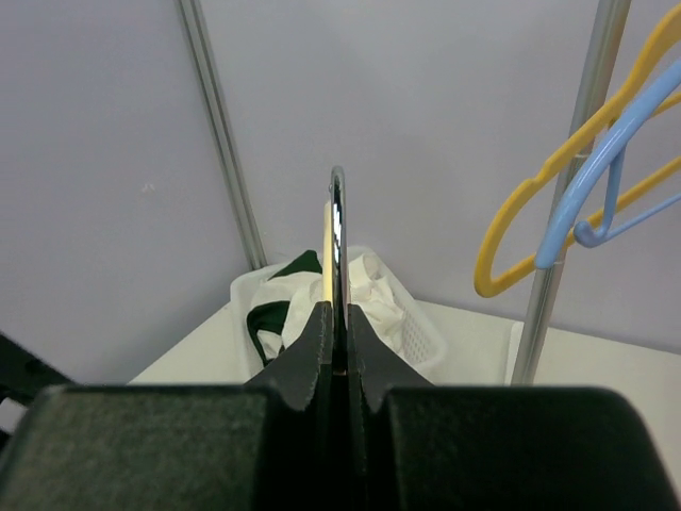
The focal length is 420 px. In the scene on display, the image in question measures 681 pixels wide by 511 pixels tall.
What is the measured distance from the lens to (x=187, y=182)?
0.790 meters

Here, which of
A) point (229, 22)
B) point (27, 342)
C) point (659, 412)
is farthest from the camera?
point (229, 22)

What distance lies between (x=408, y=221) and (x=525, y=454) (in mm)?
707

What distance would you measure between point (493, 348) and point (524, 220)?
0.674 ft

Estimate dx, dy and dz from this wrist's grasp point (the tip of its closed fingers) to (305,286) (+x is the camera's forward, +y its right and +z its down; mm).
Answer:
(477, -56, 21)

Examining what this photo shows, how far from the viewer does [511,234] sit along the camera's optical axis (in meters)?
0.642

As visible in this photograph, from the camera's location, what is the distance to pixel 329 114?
696mm

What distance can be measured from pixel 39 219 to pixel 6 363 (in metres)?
0.490

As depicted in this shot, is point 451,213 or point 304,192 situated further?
point 304,192

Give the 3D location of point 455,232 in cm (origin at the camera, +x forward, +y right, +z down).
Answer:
(68.8, 18.4, -4.5)

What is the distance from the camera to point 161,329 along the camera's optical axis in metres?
0.795

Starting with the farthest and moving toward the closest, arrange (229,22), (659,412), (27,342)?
(229,22) → (27,342) → (659,412)

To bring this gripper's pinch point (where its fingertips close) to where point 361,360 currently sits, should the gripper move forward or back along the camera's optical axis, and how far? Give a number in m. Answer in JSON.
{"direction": "back", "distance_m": 0.057}

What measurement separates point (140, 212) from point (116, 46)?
26.0 centimetres

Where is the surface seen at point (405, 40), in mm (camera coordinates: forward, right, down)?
(576, 85, -304)

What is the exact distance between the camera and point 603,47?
0.301m

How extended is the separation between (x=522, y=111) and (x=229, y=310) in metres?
0.633

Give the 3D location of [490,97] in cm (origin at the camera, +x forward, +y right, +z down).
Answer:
(55.8, 19.6, -21.9)

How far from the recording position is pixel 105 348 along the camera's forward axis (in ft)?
2.311

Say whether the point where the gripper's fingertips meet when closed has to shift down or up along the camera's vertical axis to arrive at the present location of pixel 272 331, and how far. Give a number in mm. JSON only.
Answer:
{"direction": "down", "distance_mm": 89}

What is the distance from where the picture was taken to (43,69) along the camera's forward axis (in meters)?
0.556

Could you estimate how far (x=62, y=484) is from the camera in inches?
1.16

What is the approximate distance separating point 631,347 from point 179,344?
0.754 metres

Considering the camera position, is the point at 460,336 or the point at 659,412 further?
the point at 460,336

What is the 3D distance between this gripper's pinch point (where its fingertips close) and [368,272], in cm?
52.8

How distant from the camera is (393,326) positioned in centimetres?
59.9
